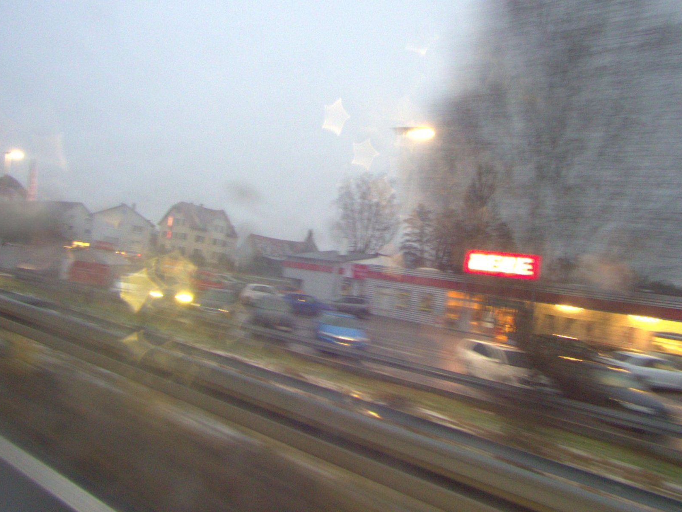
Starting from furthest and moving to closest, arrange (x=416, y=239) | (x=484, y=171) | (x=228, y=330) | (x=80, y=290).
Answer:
(x=80, y=290) > (x=228, y=330) > (x=416, y=239) > (x=484, y=171)

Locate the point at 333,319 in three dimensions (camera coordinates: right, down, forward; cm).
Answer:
(-29, 240, 1638)

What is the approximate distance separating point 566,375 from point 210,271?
112ft

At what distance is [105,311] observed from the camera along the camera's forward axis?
1985 centimetres

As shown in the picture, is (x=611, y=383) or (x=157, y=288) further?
(x=157, y=288)

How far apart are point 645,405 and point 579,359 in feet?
28.0

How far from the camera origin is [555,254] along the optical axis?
480cm

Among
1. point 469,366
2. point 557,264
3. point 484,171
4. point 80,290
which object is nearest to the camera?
point 484,171

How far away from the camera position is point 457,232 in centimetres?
526

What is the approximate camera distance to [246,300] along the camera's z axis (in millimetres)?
31228

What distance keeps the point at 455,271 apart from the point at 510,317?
856 mm

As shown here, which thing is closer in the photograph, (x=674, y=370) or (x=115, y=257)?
(x=674, y=370)

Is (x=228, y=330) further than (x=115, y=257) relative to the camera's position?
No

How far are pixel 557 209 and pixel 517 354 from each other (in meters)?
1.73

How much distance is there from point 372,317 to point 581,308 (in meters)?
10.1

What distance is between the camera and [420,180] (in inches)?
230

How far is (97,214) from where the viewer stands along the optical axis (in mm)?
78496

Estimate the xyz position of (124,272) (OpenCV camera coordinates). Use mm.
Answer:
(-13941, 1040, 27235)

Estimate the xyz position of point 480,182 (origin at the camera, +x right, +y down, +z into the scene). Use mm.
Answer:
(1571, -794, 4752)

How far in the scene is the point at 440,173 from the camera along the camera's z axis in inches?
214

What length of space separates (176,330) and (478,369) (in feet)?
39.3

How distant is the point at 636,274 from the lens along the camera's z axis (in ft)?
16.2

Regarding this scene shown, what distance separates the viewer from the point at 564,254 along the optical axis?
426 centimetres
